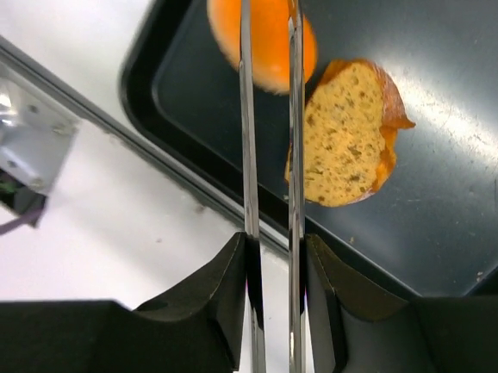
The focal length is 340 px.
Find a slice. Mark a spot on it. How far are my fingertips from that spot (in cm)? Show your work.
Where the fingertips would meet: at (275, 239), depth ~ 14.9 cm
Slice: at (355, 113), depth ~ 22.9 cm
Forward = object depth - fingertip depth = 22.9 - 14.9 = 8.0 cm
Right of the fingertips ~ 5.2 cm
Down from the fingertips ~ -7.4 cm
Straight-line distance = sqrt(forward**2 + right**2 + down**2) = sqrt(8.0**2 + 5.2**2 + (-7.4)**2) = 12.1 cm
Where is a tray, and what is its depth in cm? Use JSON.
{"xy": [457, 222], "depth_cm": 26.2}
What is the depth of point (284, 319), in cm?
30.6
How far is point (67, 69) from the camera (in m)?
0.28
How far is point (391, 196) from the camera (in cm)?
26.5
